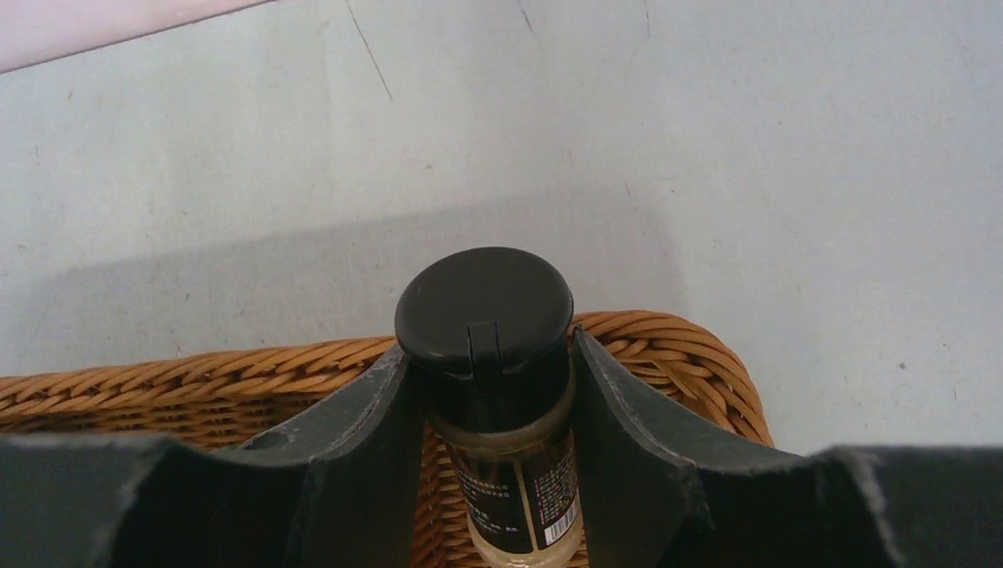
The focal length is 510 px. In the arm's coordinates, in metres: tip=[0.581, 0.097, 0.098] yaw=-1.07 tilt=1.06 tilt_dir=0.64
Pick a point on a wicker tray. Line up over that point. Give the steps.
Wicker tray: pixel (78, 405)
Where the gripper would land: (500, 341)
Gap right in the image ≈ -0.183 m
Gap up in the image ≈ -0.025 m
Image right, in the arm's axes = (cos(yaw), sin(yaw)) = (cos(-1.07), sin(-1.07)) = (0.480, -0.877)
Image up, in the arm's axes = (-sin(yaw), cos(yaw)) = (0.877, 0.480)
Move = gap right · image right + gap up · image up = -0.183 · (0.480, -0.877) + (-0.025) · (0.877, 0.480) = (-0.110, 0.148) m
Goal = tip + move = (0.581, 0.097) + (-0.110, 0.148) = (0.471, 0.245) m
Length of the move = √((-0.110)² + 0.148²) = 0.184 m
Lined up before moving (within 0.02 m)? 0.184 ≥ 0.02, so no
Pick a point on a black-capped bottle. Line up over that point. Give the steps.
Black-capped bottle: pixel (481, 320)
Where the gripper would land: (500, 341)
Gap right in the image ≈ 0.006 m, ignoring height (the point only appears left of the landing spot because of the viewpoint)
Gap up in the image ≈ 0.002 m
Image right, in the arm's axes = (cos(yaw), sin(yaw)) = (cos(-1.07), sin(-1.07)) = (0.480, -0.877)
Image up, in the arm's axes = (-sin(yaw), cos(yaw)) = (0.877, 0.480)
Move = gap right · image right + gap up · image up = 0.006 · (0.480, -0.877) + 0.002 · (0.877, 0.480) = (0.005, -0.004) m
Goal = tip + move = (0.581, 0.097) + (0.005, -0.004) = (0.586, 0.093) m
Length of the move = √(0.005² + (-0.004)²) = 0.006 m
Lined up before moving (within 0.02 m)? 0.006 < 0.02, so yes
